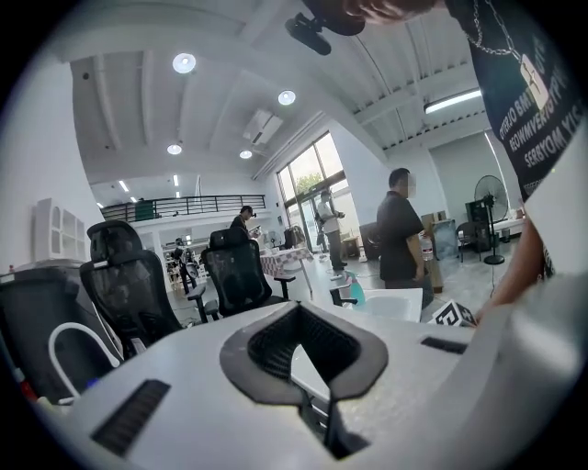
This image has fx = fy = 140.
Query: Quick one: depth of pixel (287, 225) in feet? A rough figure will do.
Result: approx. 21 feet
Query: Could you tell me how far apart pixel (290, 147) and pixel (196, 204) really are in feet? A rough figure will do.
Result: approx. 15 feet
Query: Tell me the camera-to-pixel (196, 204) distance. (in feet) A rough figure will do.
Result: approx. 17 feet
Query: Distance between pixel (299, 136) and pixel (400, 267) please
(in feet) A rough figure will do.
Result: approx. 17 feet
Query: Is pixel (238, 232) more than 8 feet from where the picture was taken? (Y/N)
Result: N
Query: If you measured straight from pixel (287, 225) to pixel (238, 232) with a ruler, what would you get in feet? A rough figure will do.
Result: approx. 17 feet
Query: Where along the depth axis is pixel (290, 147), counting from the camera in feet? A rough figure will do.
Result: approx. 17 feet
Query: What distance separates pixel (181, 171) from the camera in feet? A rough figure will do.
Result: approx. 15 feet
